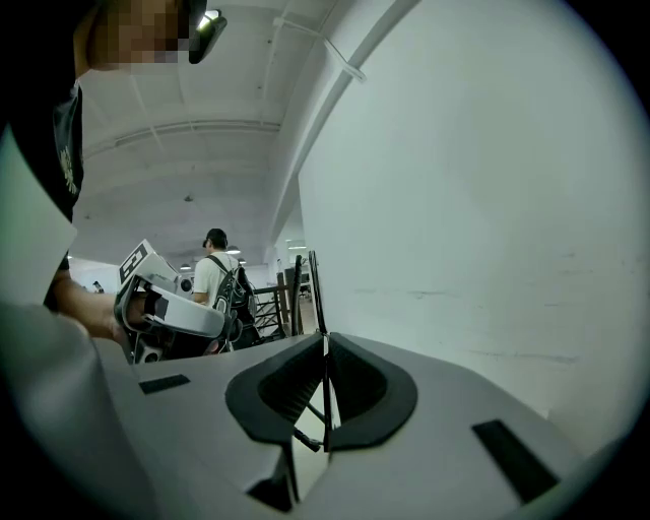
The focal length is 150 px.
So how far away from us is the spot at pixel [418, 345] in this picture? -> 41.8 centimetres
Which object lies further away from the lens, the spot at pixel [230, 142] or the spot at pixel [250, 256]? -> the spot at pixel [250, 256]
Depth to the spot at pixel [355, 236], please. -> 69.6 centimetres
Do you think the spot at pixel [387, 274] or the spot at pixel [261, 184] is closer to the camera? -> the spot at pixel [387, 274]
